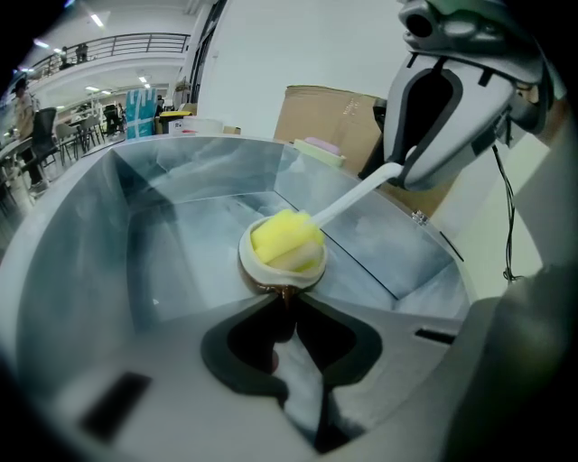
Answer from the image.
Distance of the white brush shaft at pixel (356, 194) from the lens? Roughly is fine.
around 90 mm
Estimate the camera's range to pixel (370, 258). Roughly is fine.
around 233 mm
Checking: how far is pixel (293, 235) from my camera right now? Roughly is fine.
around 118 mm
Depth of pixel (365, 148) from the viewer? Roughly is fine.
around 295 mm
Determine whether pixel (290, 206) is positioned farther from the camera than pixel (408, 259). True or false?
true
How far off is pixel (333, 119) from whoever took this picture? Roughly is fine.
around 326 mm
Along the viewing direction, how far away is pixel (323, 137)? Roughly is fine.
around 367 mm
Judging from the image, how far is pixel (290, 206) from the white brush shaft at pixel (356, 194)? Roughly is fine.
around 259 mm
